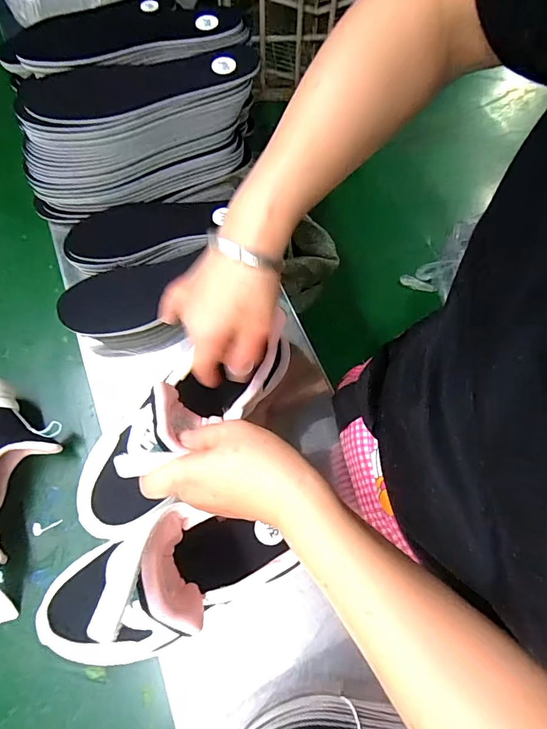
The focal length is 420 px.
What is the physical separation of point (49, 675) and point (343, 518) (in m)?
0.326

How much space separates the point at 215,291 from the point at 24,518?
1.060ft

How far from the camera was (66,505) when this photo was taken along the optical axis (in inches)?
16.66

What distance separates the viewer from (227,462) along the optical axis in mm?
256

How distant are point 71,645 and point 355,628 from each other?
0.766 feet

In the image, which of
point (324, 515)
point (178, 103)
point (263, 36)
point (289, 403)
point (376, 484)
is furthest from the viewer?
point (263, 36)

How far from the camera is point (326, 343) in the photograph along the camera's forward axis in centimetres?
133.9

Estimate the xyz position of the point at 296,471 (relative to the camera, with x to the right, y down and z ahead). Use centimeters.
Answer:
(1.4, 6.3, 24.8)

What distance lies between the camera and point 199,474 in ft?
0.853

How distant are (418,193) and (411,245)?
40.2 centimetres

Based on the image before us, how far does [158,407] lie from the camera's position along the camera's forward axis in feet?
1.004

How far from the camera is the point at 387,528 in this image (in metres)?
0.336

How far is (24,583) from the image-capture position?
395 millimetres

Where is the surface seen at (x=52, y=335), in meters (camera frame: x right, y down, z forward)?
(-0.260, -0.033, 0.495)

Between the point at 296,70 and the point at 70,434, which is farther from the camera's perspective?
the point at 296,70

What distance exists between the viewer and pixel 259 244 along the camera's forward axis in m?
0.252

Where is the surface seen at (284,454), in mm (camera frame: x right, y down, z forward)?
(7, 54, 254)

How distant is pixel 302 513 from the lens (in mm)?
239

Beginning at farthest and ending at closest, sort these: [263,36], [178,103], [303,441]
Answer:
[263,36], [303,441], [178,103]

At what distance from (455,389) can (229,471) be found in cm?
13.7

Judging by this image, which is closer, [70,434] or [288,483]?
[288,483]

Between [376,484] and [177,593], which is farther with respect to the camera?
[376,484]

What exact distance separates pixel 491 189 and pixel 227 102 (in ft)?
5.440
